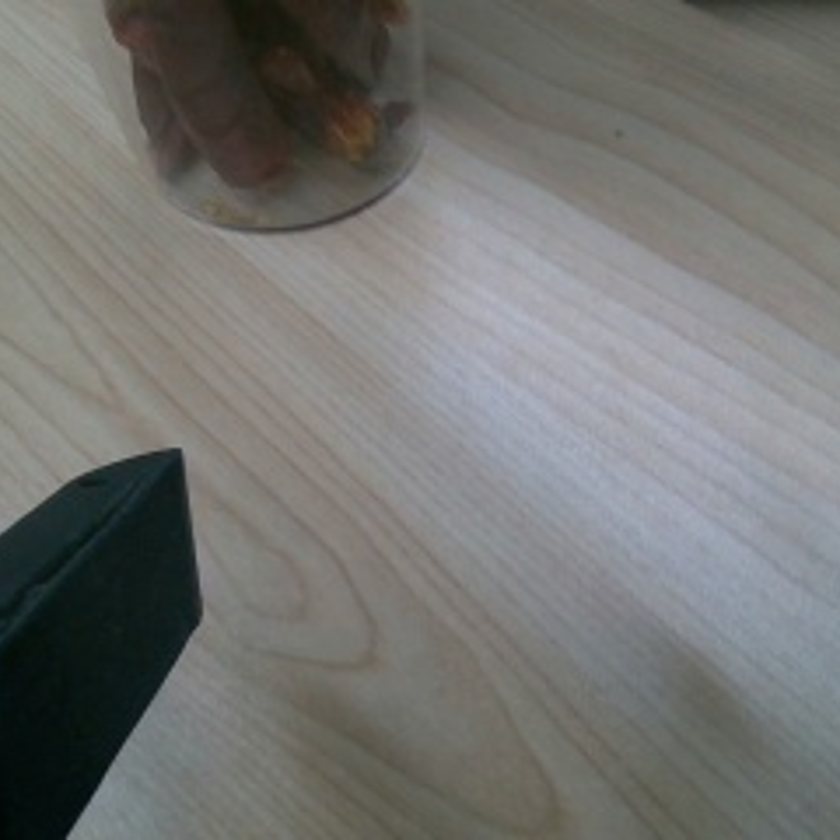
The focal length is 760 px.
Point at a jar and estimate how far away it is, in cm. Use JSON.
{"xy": [260, 89], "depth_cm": 12.8}
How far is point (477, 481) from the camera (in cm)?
13.4
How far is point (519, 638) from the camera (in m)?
0.122
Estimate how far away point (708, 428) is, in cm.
14.0
